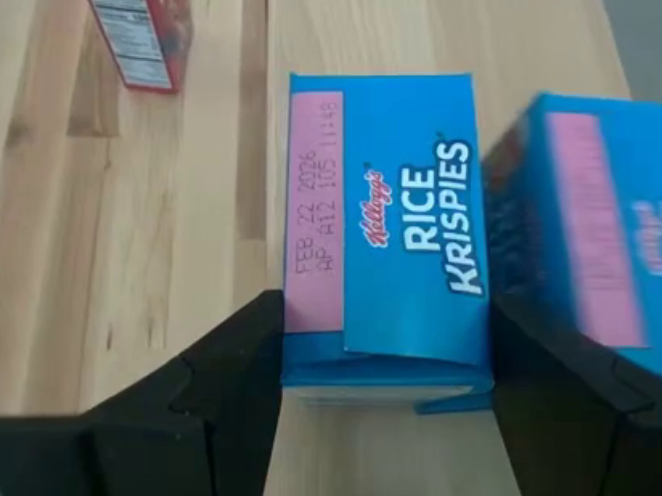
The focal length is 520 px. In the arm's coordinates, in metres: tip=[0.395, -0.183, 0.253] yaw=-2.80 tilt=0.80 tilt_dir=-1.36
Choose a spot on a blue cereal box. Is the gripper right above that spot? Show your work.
Blue cereal box: pixel (388, 264)
Where the gripper would land: (379, 315)
Error right in the picture ≈ -0.001 m
Error up in the picture ≈ 0.007 m
Picture right, in the arm's axes = (cos(yaw), sin(yaw)) = (cos(-2.80), sin(-2.80)) = (-0.942, -0.335)
Picture up, in the arm's axes = (-sin(yaw), cos(yaw)) = (0.335, -0.942)
Move = error right × picture right + error up × picture up = -0.001 × (-0.942, -0.335) + 0.007 × (0.335, -0.942) = (0.003, -0.006) m
New position = tip + move = (0.395, -0.183) + (0.003, -0.006) = (0.398, -0.189) m
Distance to move = √(0.003² + (-0.006)²) = 0.007 m
Lined up (within 0.02 m)? 0.007 < 0.02, so yes
